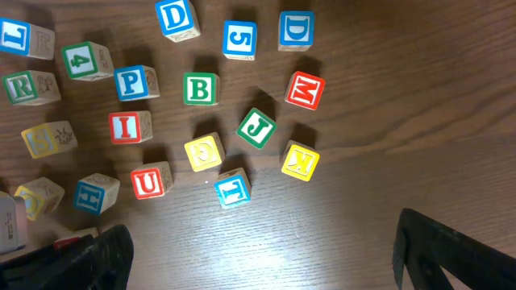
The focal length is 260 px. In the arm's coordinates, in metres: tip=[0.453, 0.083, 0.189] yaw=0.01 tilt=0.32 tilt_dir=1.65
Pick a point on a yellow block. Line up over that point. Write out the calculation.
Yellow block: at (300, 163)
Spot straight below the gripper: (260, 155)
Error right in the picture: about 0.040 m
Error up in the picture: about -0.002 m
Picture right, in the arm's axes = (cos(yaw), sin(yaw)) = (cos(0.01), sin(0.01)) = (1.000, 0.010)
Picture up, in the arm's axes = (-sin(yaw), cos(yaw)) = (-0.010, 1.000)
Move = error right * picture right + error up * picture up = 0.040 * (1.000, 0.010) + (-0.002) * (-0.010, 1.000) = (0.040, -0.002) m
Goal = tip + move = (0.453, 0.083) + (0.040, -0.002) = (0.493, 0.081) m
Length of the move = sqrt(0.040^2 + (-0.002)^2) = 0.040 m
Lined up already (within 0.02 m)? 0.040 >= 0.02, so no
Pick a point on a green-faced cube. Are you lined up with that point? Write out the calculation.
Green-faced cube: at (256, 128)
Spot straight below the gripper: (260, 155)
Error right in the picture: about -0.003 m
Error up in the picture: about 0.032 m
Picture right, in the arm's axes = (cos(yaw), sin(yaw)) = (cos(0.01), sin(0.01)) = (1.000, 0.010)
Picture up, in the arm's axes = (-sin(yaw), cos(yaw)) = (-0.010, 1.000)
Move = error right * picture right + error up * picture up = -0.003 * (1.000, 0.010) + 0.032 * (-0.010, 1.000) = (-0.003, 0.032) m
Goal = tip + move = (0.453, 0.083) + (-0.003, 0.032) = (0.450, 0.115) m
Length of the move = sqrt((-0.003)^2 + 0.032^2) = 0.032 m
Lined up (within 0.02 m)? 0.032 >= 0.02, so no
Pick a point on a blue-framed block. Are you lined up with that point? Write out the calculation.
Blue-framed block: at (26, 39)
Spot straight below the gripper: (260, 155)
Error right in the picture: about -0.222 m
Error up in the picture: about 0.115 m
Picture right, in the arm's axes = (cos(yaw), sin(yaw)) = (cos(0.01), sin(0.01)) = (1.000, 0.010)
Picture up, in the arm's axes = (-sin(yaw), cos(yaw)) = (-0.010, 1.000)
Move = error right * picture right + error up * picture up = -0.222 * (1.000, 0.010) + 0.115 * (-0.010, 1.000) = (-0.223, 0.113) m
Goal = tip + move = (0.453, 0.083) + (-0.223, 0.113) = (0.230, 0.196) m
Length of the move = sqrt((-0.223)^2 + 0.113^2) = 0.250 m
Lined up (within 0.02 m)? 0.250 >= 0.02, so no
